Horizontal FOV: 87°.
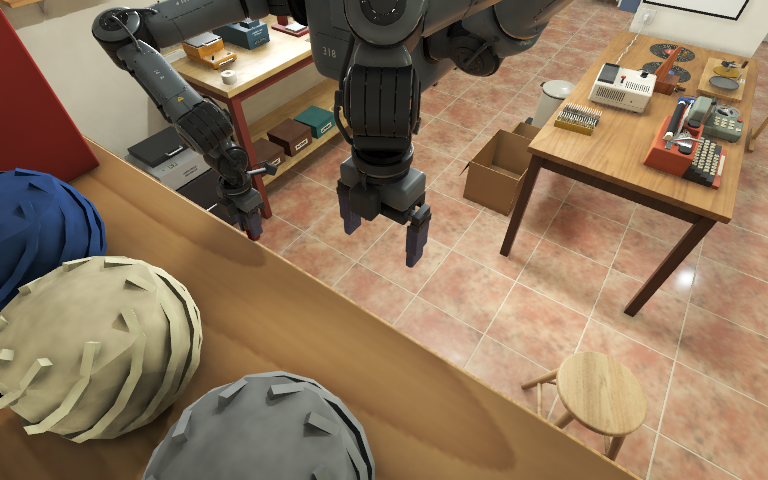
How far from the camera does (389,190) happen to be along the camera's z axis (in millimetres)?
451

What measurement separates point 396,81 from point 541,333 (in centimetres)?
193.9

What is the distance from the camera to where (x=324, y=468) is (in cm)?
13.9

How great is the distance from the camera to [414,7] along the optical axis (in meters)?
0.352

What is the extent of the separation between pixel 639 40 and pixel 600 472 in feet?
10.321

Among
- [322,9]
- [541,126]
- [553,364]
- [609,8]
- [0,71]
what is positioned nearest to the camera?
[0,71]

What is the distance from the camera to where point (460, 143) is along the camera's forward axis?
3.127 m

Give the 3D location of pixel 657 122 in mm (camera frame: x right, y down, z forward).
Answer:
(1315, -565, 1947)

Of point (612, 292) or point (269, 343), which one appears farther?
point (612, 292)

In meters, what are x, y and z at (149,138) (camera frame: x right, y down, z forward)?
(-1.233, -0.534, 2.130)

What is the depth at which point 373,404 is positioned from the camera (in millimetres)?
226

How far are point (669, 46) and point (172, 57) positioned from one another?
292.3 centimetres

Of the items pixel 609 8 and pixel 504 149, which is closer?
pixel 504 149

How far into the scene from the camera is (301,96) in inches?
122.23

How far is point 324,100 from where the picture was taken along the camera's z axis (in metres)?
3.066

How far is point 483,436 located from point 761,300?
2.789 m

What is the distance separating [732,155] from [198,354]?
2.288 m

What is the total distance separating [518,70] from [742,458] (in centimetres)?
341.9

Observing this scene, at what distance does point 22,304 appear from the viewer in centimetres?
18.5

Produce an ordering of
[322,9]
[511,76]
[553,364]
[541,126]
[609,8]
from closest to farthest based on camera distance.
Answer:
[322,9] < [553,364] < [541,126] < [511,76] < [609,8]

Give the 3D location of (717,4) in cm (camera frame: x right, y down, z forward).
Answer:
(194.5, -137.3, 236.2)

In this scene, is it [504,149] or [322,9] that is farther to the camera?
[504,149]

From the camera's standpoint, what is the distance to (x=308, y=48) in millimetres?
2210
